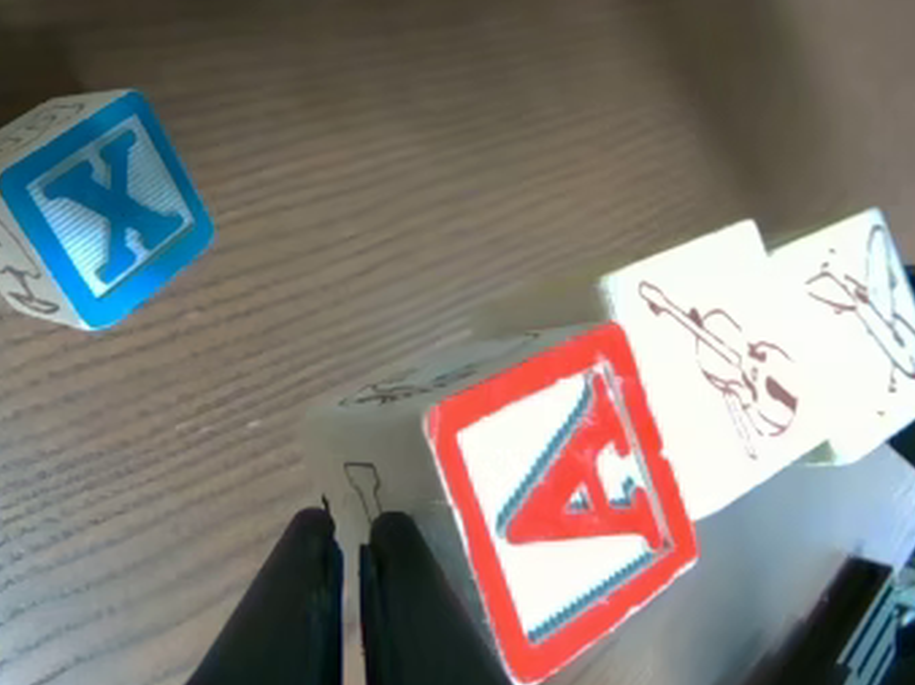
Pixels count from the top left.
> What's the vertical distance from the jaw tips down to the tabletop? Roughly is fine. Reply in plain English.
I'd estimate 93 millimetres.
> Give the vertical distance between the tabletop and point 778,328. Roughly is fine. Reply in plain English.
Its height is 113 millimetres.
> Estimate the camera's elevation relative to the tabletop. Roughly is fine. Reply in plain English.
It's 160 millimetres up.
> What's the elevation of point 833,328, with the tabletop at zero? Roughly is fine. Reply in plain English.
It's 117 millimetres up.
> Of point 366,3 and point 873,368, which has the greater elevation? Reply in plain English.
It's point 873,368.
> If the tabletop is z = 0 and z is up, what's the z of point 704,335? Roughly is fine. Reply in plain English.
It's 108 millimetres up.
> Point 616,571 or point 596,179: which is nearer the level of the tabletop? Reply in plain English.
It's point 596,179.
